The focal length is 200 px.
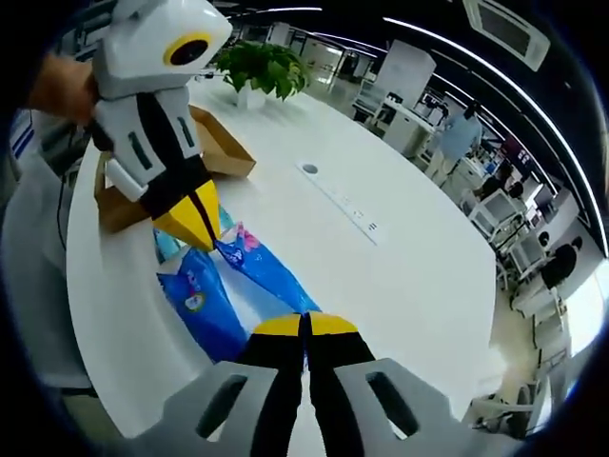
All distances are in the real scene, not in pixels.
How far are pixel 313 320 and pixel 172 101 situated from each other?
0.172m

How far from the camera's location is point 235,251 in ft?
0.471

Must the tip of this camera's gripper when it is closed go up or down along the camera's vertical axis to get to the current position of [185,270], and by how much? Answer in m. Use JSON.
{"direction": "up", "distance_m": 0.023}

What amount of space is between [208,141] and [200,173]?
0.364 metres

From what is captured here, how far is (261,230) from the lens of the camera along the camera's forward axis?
335 mm

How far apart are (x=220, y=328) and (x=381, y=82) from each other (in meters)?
6.009

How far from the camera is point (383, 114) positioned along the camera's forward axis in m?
2.792

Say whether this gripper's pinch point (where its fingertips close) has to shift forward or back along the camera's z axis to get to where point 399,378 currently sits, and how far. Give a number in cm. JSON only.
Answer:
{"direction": "back", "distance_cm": 8.2}

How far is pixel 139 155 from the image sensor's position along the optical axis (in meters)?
0.082

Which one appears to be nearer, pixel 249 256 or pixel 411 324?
pixel 249 256

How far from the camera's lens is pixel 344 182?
1.665ft

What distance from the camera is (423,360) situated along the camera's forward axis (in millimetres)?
250

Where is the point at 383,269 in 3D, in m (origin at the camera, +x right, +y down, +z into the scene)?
(0.150, 0.086, 0.358)

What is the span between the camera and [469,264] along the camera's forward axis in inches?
18.45

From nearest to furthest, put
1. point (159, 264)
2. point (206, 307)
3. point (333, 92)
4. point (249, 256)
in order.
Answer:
point (206, 307), point (249, 256), point (159, 264), point (333, 92)

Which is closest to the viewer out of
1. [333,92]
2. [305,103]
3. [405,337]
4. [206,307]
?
[206,307]

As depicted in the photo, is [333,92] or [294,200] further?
[333,92]

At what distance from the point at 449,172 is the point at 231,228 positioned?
2.824 m

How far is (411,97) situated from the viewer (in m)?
3.919

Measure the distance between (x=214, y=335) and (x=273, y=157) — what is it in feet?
1.477

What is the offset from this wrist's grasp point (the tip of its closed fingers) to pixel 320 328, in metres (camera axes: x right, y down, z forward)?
(-0.004, -0.006, -0.041)

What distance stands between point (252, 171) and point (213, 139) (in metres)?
0.151

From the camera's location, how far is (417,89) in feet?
12.160

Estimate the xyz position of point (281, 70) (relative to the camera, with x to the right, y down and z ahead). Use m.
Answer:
(-0.081, -0.515, 0.523)

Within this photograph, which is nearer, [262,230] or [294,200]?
[262,230]

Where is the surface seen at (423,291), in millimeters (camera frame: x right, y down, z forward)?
(247, 140, 350)

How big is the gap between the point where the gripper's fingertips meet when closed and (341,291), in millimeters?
188
